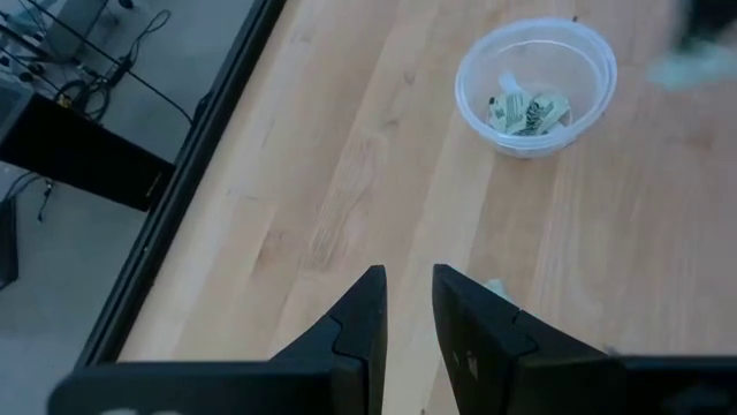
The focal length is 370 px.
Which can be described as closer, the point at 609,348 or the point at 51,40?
the point at 609,348

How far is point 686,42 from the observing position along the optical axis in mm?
161

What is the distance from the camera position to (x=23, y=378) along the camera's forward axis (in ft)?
5.182

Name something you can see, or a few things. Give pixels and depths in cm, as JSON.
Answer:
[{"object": "black frame rail", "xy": [197, 150], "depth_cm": 40.8}]

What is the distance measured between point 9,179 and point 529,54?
2.882 metres

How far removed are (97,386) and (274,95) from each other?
419 millimetres

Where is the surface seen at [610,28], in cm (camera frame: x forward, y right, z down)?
(31.2, 20.3, -15.5)

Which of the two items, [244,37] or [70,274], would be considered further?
[70,274]

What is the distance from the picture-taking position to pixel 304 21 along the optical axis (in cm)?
44.4

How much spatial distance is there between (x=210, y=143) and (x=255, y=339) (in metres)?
0.225

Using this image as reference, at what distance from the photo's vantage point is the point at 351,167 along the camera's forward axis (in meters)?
0.351

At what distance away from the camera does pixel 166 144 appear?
182.9 cm

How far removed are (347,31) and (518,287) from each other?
323 millimetres

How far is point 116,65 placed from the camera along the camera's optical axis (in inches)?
87.28

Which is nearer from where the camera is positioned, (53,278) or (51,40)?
(53,278)

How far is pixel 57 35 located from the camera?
2.299m

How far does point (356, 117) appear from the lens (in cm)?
37.0

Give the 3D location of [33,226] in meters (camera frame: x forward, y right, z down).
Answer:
(1.911, -1.751, 0.077)
